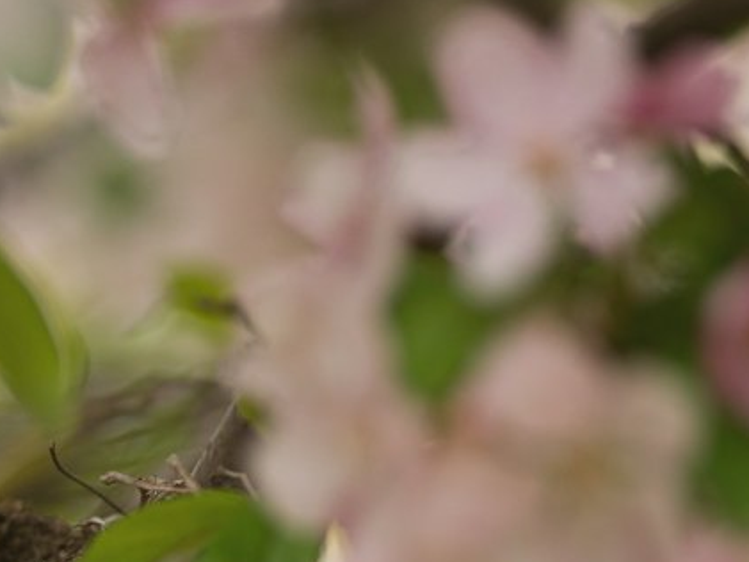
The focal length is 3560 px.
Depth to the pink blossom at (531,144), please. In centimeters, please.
43.7

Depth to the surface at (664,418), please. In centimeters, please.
43.1

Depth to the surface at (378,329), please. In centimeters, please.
44.3

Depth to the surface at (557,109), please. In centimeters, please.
43.8

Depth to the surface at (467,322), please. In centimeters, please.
43.6

